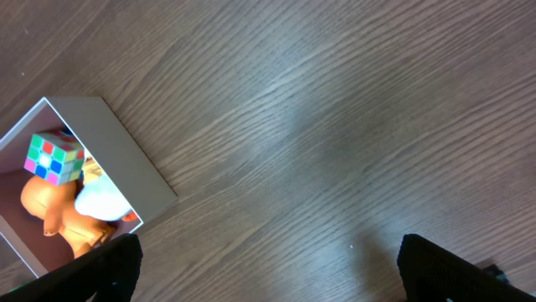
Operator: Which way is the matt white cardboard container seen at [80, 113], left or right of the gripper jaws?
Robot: Going by the photo, left.
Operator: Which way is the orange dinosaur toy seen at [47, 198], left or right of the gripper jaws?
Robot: Going by the photo, left.
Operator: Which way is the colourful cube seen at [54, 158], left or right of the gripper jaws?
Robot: Going by the photo, left.
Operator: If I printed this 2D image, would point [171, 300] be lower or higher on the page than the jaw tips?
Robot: In the 2D image, point [171, 300] appears lower than the jaw tips.
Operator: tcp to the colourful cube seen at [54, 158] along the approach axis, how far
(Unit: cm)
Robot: Looks like 25.9 cm.
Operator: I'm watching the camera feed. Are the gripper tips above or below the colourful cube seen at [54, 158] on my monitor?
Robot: In the picture, the gripper tips are below the colourful cube seen at [54, 158].
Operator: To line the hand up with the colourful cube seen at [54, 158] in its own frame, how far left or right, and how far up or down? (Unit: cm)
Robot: In the end effector's frame, pointing the fingers straight at the colourful cube seen at [54, 158] calls for a shift of 29.3 cm to the left and 9.5 cm down.
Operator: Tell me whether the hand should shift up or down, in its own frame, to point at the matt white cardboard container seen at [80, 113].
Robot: Move the gripper down.
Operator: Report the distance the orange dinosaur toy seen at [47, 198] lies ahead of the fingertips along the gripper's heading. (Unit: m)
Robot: 0.249 m in the pointing direction.
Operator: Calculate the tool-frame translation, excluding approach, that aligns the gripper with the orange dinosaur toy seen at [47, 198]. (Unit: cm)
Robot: It's 31.6 cm to the left and 15.3 cm down in the gripper's frame.
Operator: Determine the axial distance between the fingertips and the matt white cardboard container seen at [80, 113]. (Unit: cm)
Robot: 26.3 cm in the pointing direction.
